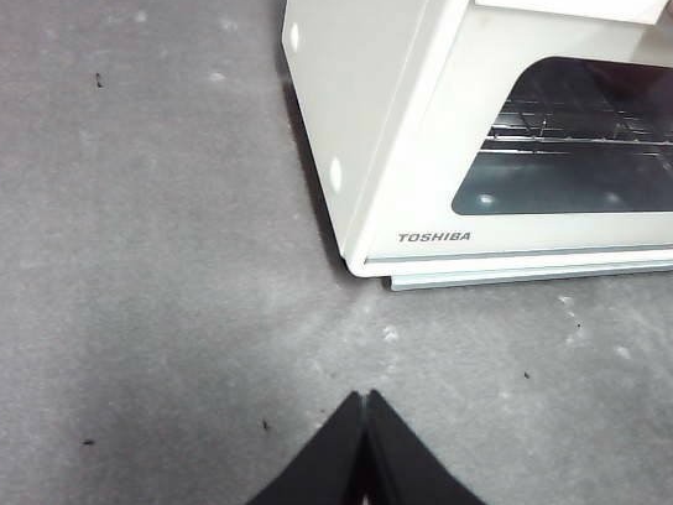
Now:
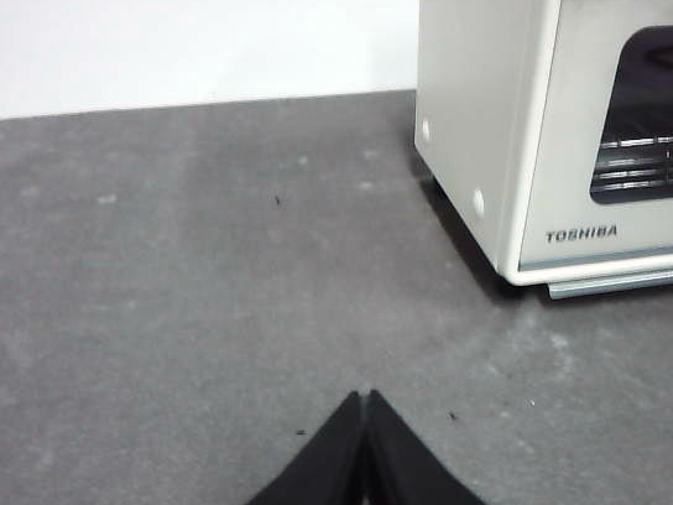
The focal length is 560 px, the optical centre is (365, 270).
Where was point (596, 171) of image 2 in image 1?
[464, 184]
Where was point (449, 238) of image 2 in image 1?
[303, 177]
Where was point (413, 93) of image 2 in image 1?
out of view
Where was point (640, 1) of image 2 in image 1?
[553, 29]
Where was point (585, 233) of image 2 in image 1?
[439, 237]
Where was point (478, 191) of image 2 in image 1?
[338, 161]
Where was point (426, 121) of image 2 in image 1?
[296, 26]
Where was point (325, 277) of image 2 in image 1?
[147, 217]
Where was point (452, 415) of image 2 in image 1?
[265, 424]
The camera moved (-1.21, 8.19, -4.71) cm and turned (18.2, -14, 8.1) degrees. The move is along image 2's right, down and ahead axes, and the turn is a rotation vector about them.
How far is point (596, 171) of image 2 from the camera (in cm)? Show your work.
Same point in image 1: (464, 184)
Lens distortion: small
Corrected for the turn = (464, 184) rotated by (-18.2, 14, -8.1) degrees = (613, 339)
Parallax in y = 339 − 171 = 168 px
Pixels from centre = 339 − 270 = 69 px
Depth = (focal length × move down − pixels from centre × move ahead) ÷ parallax = (560 × 8.19 − 69 × (-4.71)) ÷ 168 = (4586.4 − (-324.99)) ÷ 168 = 4911.39 ÷ 168 = 29.2 cm
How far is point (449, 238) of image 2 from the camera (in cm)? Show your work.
Same point in image 1: (303, 177)
Lens distortion: small
Corrected for the turn = (303, 177) rotated by (-18.2, 14, -8.1) degrees = (441, 357)
Parallax in y = 357 − 238 = 119 px
Pixels from centre = 357 − 270 = 87 px
Depth = (focal length × move down − pixels from centre × move ahead) ÷ parallax = (560 × 8.19 − 87 × (-4.71)) ÷ 119 = (4586.4 − (-409.77)) ÷ 119 = 4996.17 ÷ 119 = 42.0 cm
